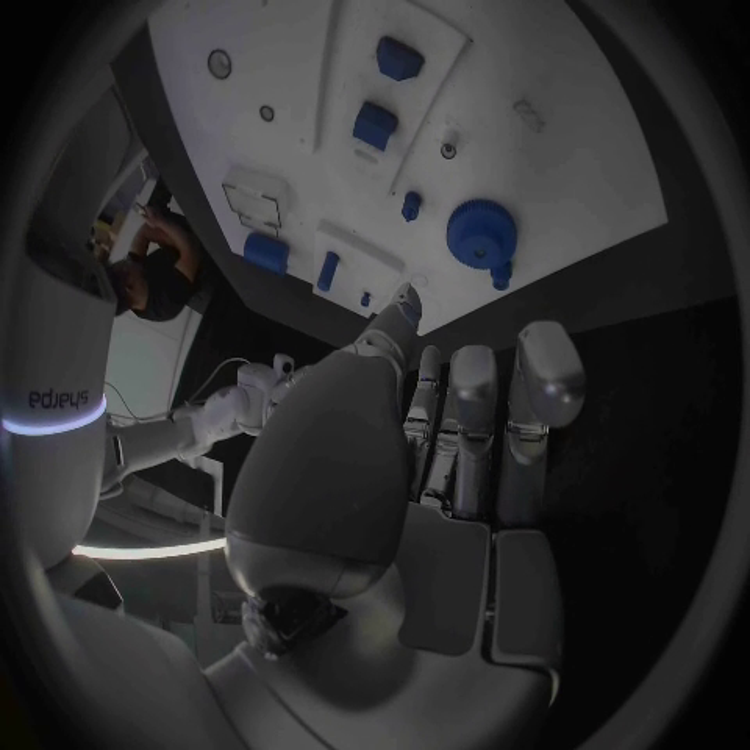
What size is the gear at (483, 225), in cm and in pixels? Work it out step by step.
Physical size ≈ 5.3 cm
Opposite edges: (475, 270), (488, 200)
Size in pixels = sqrt((488 - 475)^2 + (270 - 200)^2) = 71 px
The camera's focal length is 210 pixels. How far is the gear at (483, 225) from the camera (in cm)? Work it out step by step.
Distance = focal length * physical size / size in pixels = 210 * 5.3 / 71 = 15.7 cm
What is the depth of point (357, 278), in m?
0.270
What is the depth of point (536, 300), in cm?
20.7
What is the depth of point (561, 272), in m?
0.154
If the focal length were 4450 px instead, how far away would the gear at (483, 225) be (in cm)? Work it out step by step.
Distance = focal length * physical size / size in pixels = 4450 * 5.3 / 71 = 332.2 cm
